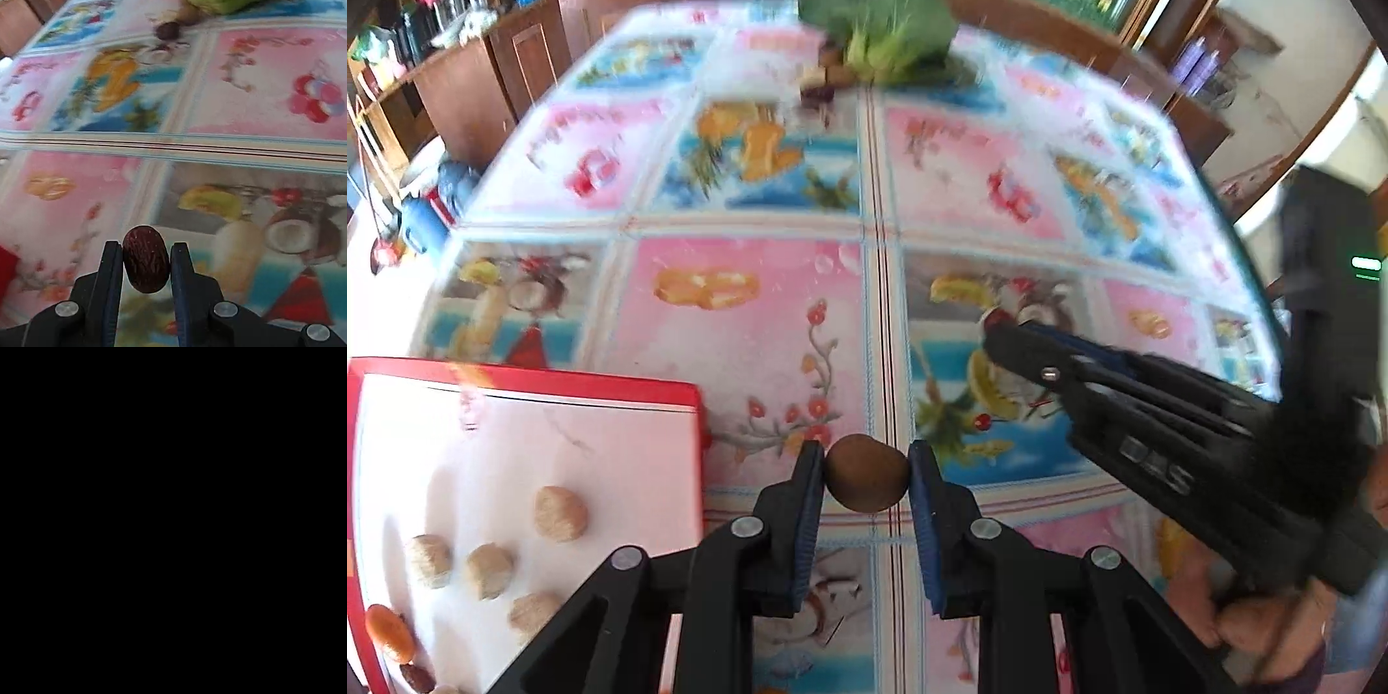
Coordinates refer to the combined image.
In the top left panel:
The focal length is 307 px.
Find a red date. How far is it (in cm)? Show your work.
Location: (146, 265)
Edges: (140, 225), (152, 293)
Apparent span = sqrt((152 - 140)**2 + (293 - 225)**2) = 69 px
Actual span ~ 2.8 cm
Depth = focal length * actual span / apparent span = 307 * 2.8 / 69 = 12.5 cm
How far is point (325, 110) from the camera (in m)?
0.161
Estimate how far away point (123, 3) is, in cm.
37.0
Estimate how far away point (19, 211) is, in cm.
22.1
